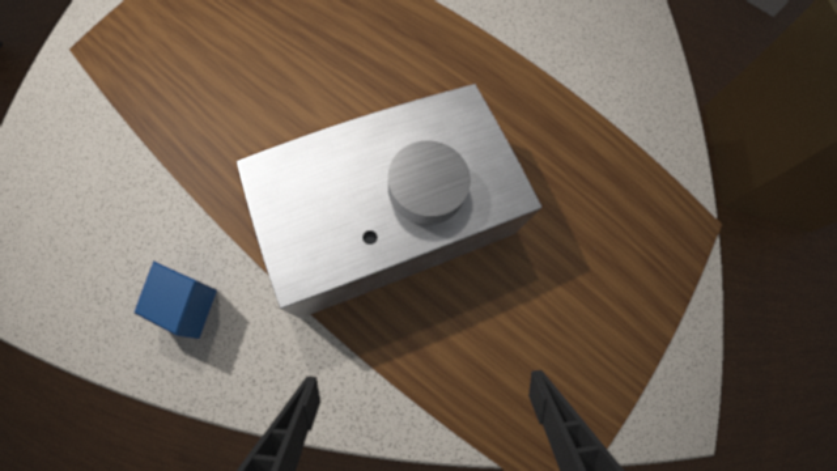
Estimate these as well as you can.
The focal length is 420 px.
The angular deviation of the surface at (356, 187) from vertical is 90 deg.
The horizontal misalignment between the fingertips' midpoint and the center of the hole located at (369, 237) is 3 inches.
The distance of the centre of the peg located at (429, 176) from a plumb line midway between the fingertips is 4 inches.
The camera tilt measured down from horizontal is 73 deg.
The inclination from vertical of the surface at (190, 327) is 0 deg.
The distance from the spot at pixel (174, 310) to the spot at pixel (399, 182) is 6 inches.
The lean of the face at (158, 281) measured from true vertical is 90 deg.
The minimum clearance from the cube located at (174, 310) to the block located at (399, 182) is 2 inches.
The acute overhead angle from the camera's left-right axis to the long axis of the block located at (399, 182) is 23 deg.
